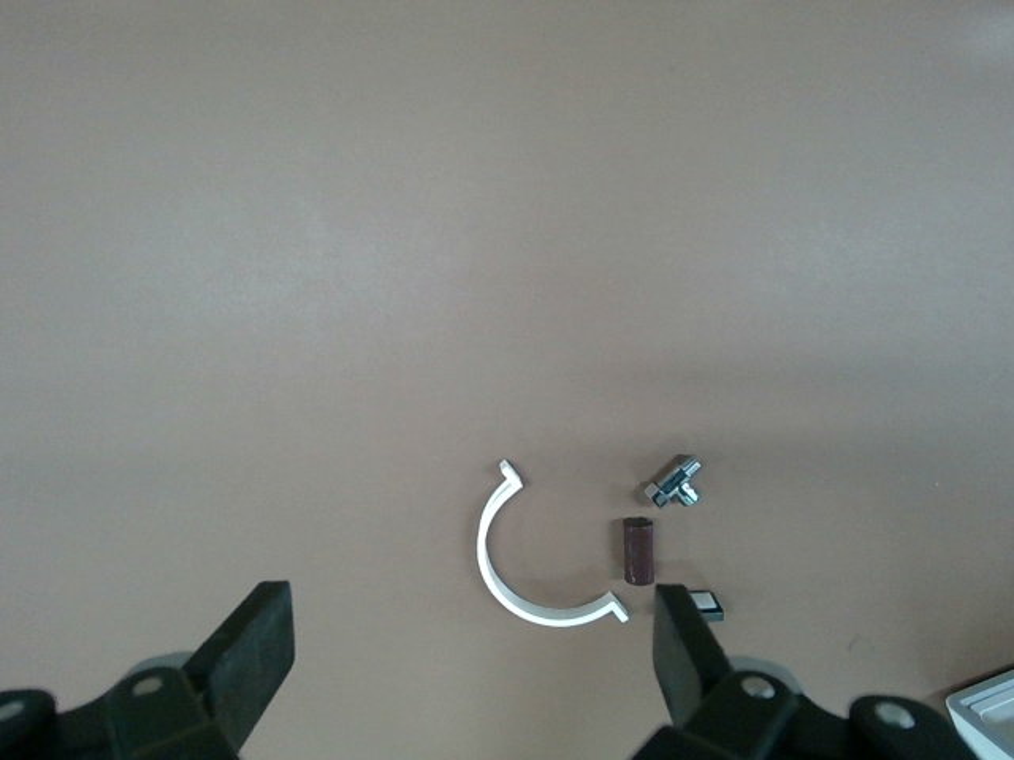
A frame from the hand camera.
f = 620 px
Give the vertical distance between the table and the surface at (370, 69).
0 mm

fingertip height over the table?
441 mm

